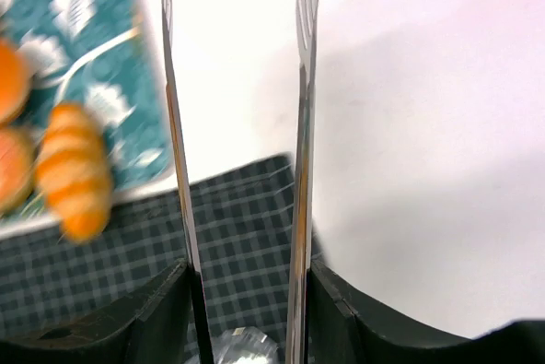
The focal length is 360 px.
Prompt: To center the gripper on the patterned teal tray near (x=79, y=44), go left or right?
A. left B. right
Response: A

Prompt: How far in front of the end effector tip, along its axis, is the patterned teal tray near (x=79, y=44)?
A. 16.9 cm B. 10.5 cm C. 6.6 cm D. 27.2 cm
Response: D

